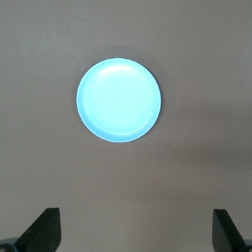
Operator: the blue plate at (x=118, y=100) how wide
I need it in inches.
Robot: 7.4
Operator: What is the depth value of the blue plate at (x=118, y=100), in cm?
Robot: 58.6
